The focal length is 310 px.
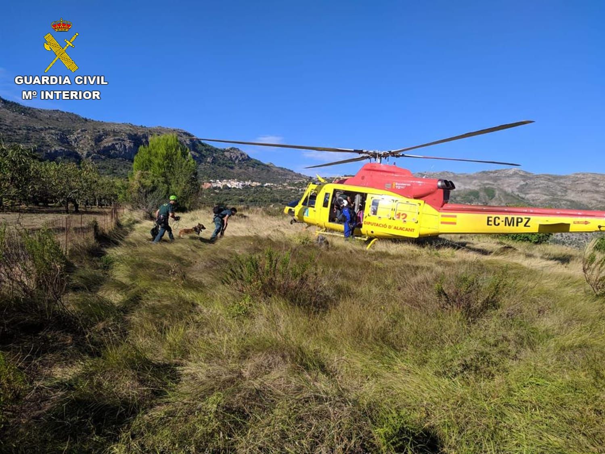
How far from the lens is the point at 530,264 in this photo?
8.06m

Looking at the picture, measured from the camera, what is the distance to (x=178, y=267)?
224 inches

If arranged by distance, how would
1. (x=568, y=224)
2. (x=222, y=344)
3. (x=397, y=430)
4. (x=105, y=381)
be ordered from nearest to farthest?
1. (x=397, y=430)
2. (x=105, y=381)
3. (x=222, y=344)
4. (x=568, y=224)

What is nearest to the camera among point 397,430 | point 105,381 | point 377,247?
point 397,430

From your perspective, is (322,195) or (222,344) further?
(322,195)

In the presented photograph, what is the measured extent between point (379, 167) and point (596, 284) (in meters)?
6.38

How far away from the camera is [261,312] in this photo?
401cm

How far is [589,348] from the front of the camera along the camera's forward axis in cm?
328

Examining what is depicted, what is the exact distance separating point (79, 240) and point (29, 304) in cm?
464

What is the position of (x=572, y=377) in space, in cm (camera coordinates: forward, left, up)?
(269, -235, -131)

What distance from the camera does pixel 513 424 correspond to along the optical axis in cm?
224

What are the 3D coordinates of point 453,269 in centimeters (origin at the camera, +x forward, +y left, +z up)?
(658, -322, -90)

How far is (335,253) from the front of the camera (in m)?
8.15

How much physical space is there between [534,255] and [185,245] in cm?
1071

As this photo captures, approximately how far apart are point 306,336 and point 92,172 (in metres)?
41.0

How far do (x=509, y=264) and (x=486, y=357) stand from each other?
5516 mm

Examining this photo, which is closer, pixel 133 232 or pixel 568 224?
pixel 568 224

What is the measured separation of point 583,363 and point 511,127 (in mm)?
4692

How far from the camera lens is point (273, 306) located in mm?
4059

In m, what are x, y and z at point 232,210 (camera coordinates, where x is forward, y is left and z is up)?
(11.32, 2.55, 0.61)

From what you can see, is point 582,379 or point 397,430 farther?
point 582,379

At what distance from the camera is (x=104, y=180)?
39806 mm

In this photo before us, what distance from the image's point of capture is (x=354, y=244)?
10.3 m
